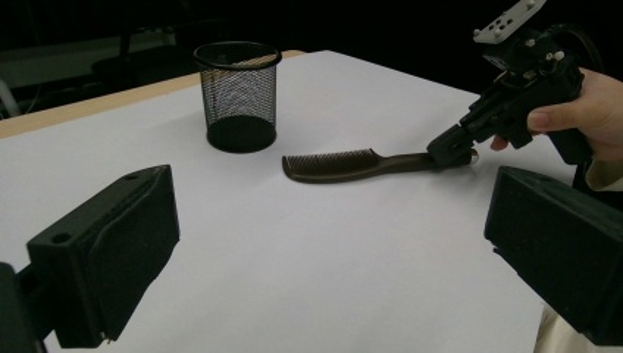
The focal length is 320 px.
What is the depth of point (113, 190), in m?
0.072
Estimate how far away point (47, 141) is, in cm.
34.8
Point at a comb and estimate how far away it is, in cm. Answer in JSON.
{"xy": [338, 166], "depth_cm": 34.2}
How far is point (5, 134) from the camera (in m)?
0.374
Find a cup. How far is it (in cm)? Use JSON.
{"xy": [246, 106], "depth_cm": 32.9}
